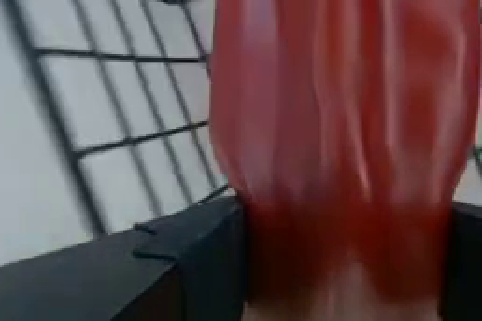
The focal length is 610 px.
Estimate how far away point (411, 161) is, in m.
0.095
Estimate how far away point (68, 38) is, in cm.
27.8
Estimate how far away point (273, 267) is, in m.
0.100
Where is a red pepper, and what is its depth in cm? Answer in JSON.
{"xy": [348, 43], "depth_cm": 9.1}
